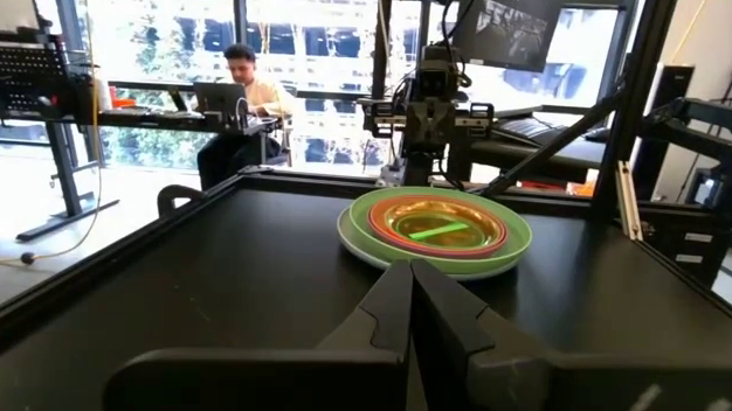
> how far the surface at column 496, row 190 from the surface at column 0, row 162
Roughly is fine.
About 195 in
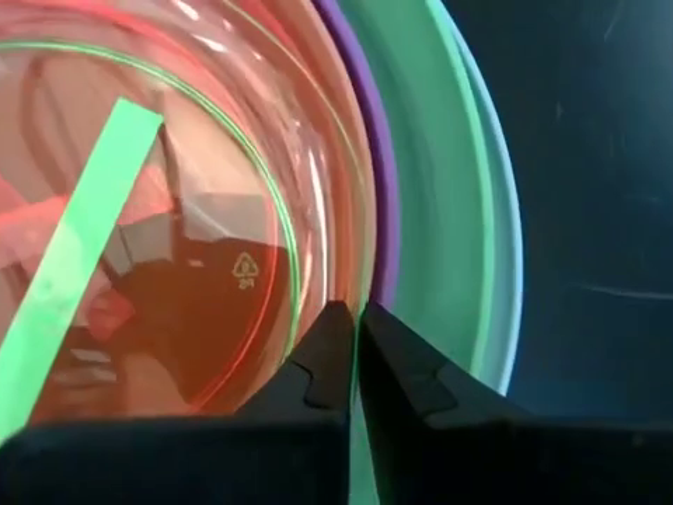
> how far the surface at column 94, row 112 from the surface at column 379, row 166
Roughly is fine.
About 3 in
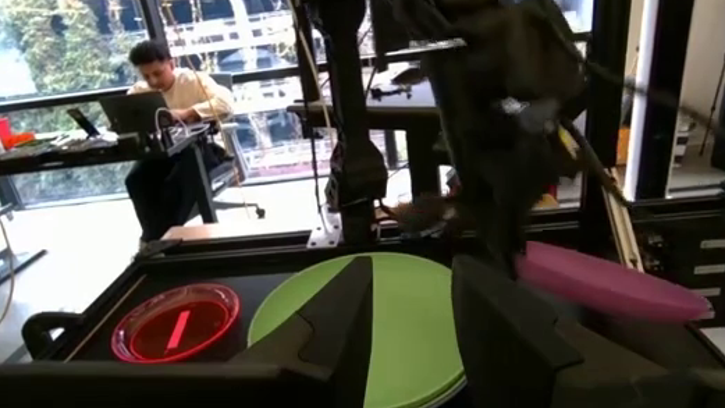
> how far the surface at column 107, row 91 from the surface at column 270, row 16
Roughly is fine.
About 52 in
